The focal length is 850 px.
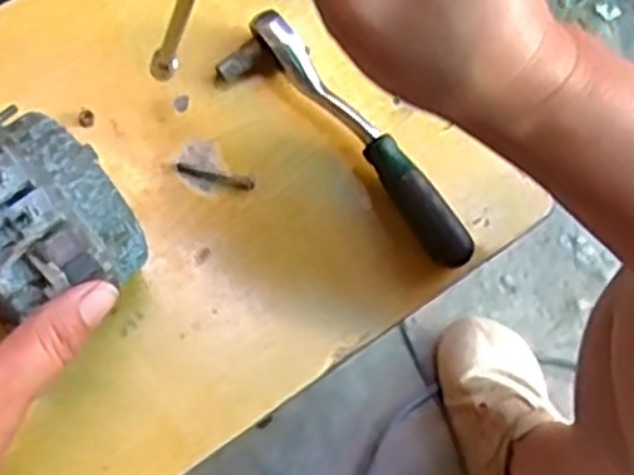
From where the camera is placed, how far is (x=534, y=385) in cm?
81.5

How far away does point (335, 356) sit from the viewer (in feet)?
1.292

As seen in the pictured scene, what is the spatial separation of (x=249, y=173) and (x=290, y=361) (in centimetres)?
9.1

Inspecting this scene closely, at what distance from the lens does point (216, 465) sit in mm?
770

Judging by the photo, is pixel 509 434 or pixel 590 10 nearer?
pixel 509 434

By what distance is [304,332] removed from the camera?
39.3 centimetres

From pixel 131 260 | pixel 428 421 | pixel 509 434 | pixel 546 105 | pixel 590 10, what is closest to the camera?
pixel 546 105

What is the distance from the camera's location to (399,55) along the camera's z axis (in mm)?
252

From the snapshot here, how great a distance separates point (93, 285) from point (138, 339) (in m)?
0.083

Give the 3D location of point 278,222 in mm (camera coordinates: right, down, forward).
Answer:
(-19, -7, 403)

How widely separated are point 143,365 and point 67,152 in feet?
0.363

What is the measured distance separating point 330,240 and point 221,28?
4.68 inches

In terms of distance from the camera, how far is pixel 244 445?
785 mm

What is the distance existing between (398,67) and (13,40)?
0.228 metres

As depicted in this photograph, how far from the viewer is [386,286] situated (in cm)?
40.4

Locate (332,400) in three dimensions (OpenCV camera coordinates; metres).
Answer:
(0.014, 0.157, 0.820)

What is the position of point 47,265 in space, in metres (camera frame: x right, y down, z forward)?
(-0.096, 0.010, 0.294)

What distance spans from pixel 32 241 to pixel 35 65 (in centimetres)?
14.4

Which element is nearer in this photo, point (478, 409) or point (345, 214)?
point (345, 214)

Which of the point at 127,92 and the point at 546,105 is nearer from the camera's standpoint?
the point at 546,105

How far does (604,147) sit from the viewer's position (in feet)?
0.896

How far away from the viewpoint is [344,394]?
827 millimetres

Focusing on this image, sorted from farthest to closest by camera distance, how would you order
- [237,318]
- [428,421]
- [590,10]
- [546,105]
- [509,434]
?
[590,10], [428,421], [509,434], [237,318], [546,105]
